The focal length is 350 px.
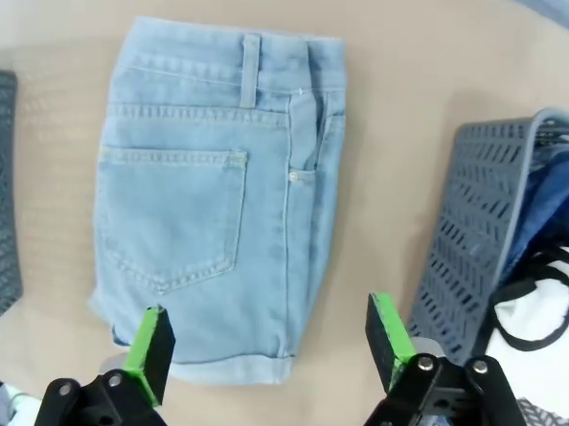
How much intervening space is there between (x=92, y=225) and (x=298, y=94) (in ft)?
0.78

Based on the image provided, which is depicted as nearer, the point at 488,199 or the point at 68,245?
the point at 488,199

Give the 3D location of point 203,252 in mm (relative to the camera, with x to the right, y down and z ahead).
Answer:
(-70, 34, 298)

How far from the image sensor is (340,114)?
266 mm

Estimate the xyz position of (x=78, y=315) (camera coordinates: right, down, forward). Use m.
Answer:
(-0.241, 0.119, 0.347)

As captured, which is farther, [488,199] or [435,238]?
[435,238]

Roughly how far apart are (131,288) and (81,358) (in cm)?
18.0

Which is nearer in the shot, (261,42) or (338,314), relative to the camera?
(261,42)

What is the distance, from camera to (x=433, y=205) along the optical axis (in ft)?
1.00

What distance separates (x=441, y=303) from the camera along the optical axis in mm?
267

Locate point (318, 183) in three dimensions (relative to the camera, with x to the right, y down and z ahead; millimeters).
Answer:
(28, -24, 286)

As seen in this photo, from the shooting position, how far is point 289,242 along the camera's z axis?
29.1cm

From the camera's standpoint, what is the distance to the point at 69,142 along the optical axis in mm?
299

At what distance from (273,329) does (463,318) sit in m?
0.17

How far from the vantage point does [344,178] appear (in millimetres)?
302

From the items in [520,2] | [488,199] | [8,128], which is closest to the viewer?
[488,199]

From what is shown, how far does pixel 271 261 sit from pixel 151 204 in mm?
113

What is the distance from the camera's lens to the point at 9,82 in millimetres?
270

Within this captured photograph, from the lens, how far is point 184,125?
26.8 cm

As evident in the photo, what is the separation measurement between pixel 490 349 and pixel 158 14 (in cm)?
36.5

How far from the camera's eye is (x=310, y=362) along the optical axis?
35.0cm

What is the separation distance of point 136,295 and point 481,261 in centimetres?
28.4

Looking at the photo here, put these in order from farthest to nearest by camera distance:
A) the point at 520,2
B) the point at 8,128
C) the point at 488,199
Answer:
the point at 8,128 > the point at 520,2 > the point at 488,199
